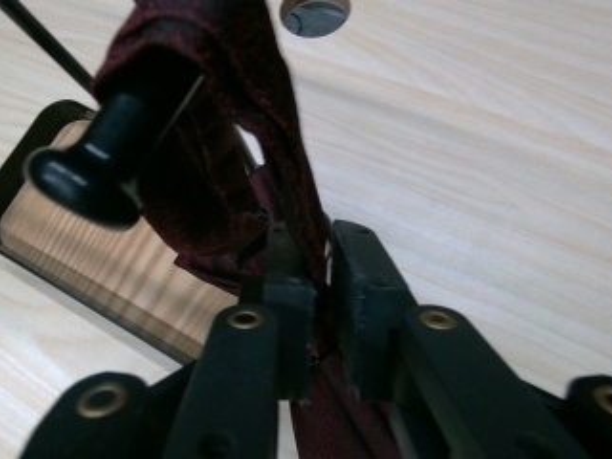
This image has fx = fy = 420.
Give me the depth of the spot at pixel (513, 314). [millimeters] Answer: Close to 220 mm.
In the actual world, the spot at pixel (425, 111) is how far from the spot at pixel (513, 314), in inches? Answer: Around 5.0 in.
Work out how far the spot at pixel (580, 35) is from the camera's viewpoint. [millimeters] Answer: That's 270 mm.
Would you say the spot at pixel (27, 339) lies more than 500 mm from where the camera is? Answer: no
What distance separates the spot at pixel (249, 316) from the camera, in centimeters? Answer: I'd say 7.1 cm.
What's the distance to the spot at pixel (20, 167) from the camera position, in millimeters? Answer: Around 248 mm.
